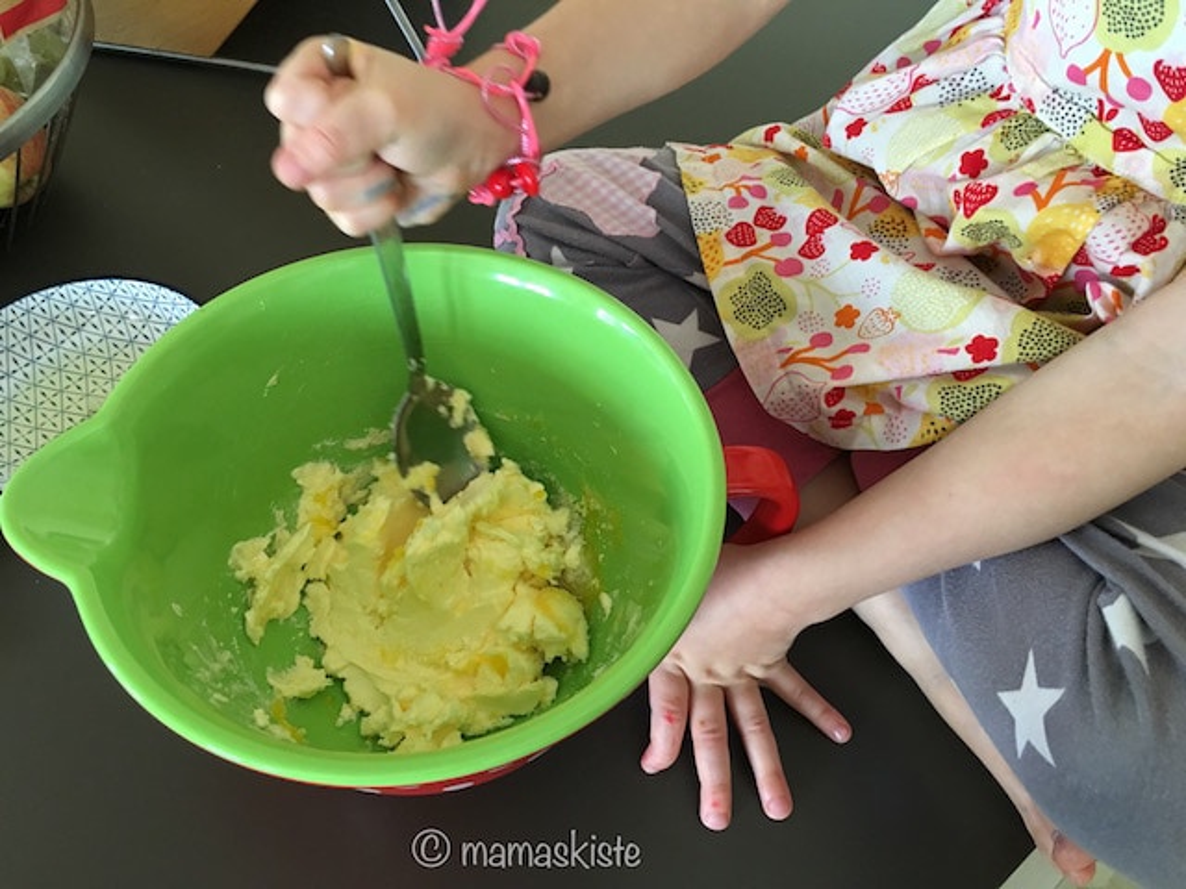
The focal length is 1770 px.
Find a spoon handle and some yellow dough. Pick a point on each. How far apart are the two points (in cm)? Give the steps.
Spoon handle: at (384, 237), depth ≈ 60.1 cm
Yellow dough: at (423, 597), depth ≈ 69.7 cm
Offset across the image ≈ 13.0 cm
Depth offset = 69.7 - 60.1 = 9.6 cm
Distance = √(offset across the image² + depth offset²) = √(13.0² + 9.6²) = 16.2 cm
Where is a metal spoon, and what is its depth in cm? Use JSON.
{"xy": [425, 395], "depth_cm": 69.3}
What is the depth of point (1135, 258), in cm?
69.3
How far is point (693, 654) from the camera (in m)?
0.71
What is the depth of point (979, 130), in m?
0.74
